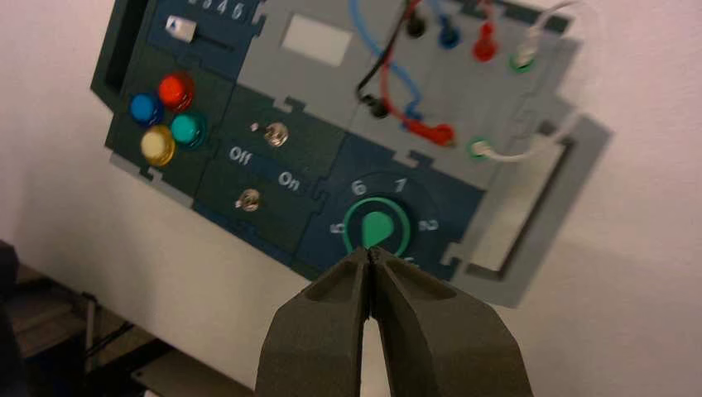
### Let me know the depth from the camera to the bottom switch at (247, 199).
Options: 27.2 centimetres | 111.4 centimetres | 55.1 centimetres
27.2 centimetres

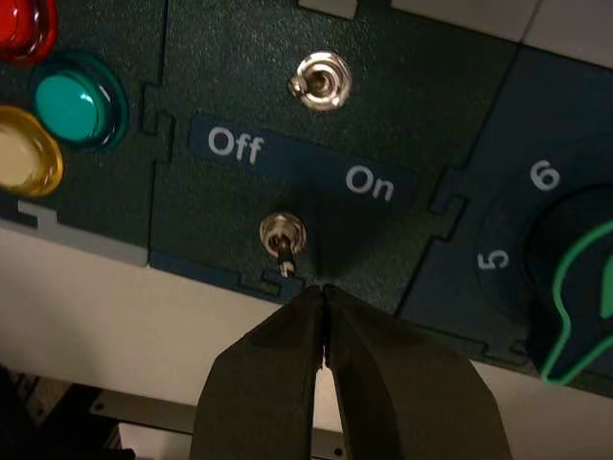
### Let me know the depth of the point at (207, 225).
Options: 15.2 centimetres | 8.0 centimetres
15.2 centimetres

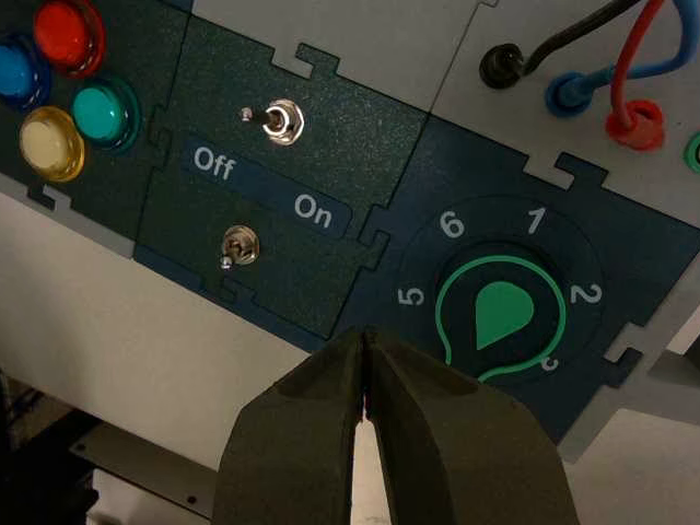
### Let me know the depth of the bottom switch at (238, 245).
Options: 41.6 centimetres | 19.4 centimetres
19.4 centimetres

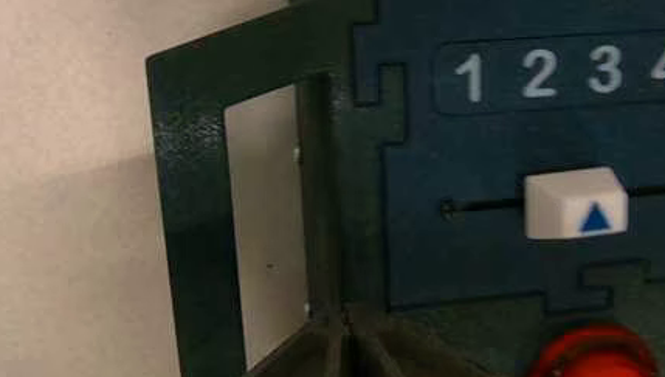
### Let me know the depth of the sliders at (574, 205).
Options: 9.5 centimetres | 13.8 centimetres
13.8 centimetres

